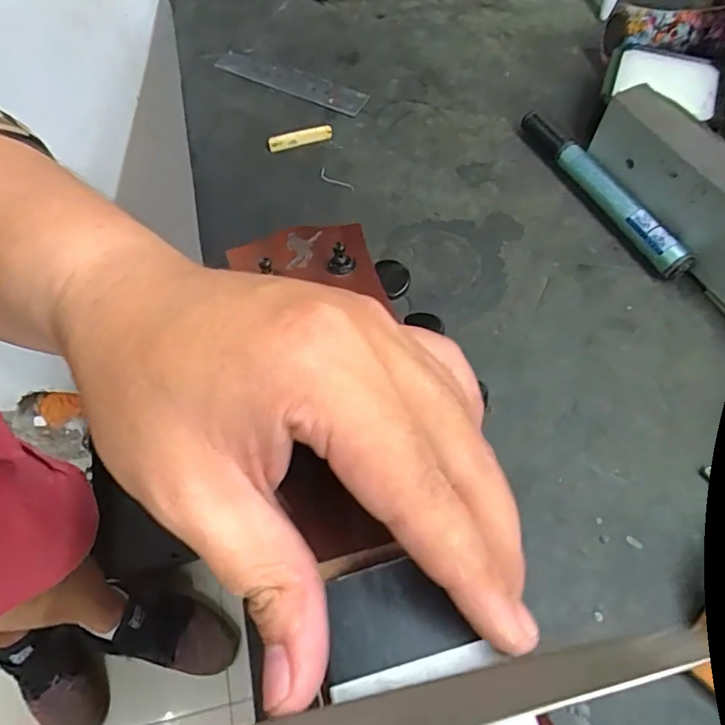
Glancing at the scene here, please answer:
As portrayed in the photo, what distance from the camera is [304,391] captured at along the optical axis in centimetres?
11.5

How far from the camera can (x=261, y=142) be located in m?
0.355

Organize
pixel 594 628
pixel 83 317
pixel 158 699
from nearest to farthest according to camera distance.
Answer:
pixel 83 317
pixel 594 628
pixel 158 699

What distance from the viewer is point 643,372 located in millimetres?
279

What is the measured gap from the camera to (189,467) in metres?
0.127

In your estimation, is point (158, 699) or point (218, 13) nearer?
point (218, 13)

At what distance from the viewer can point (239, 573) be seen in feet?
0.422

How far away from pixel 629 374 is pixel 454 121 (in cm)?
21.3

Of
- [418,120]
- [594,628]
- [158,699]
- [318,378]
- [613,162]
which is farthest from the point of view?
[158,699]

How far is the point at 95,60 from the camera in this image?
1.653 feet

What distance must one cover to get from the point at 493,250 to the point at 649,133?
10.1cm

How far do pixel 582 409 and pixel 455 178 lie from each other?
170 mm

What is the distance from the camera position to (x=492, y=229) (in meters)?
0.324

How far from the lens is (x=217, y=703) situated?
2.759ft

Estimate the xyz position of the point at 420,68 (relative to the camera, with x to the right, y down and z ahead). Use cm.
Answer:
(4.3, -21.7, 38.9)

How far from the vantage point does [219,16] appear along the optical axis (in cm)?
42.8

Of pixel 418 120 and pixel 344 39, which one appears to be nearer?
pixel 418 120

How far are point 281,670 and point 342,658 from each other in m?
0.016

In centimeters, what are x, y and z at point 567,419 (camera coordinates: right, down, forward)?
(10.4, 2.9, 26.6)

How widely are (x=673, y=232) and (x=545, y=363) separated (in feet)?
0.365

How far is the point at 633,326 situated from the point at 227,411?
0.826 feet

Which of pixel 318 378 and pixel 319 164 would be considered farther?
pixel 319 164

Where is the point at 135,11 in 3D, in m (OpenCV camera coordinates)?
(-0.208, -0.323, 0.485)
